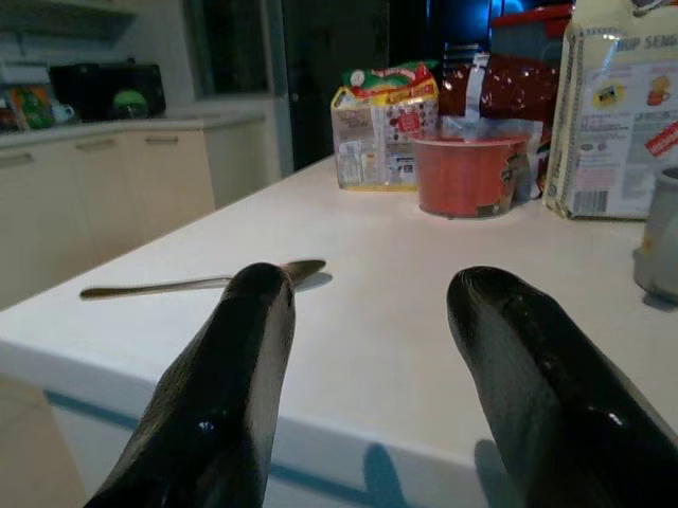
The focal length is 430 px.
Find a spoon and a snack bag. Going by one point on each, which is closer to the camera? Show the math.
Spoon: at (302, 269), depth ≈ 32.7 cm
Snack bag: at (382, 106), depth ≈ 55.0 cm
Depths: 32.7 < 55.0
Answer: spoon
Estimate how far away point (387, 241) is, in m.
0.403
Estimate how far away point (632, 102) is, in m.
0.382
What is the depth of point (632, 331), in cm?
24.8
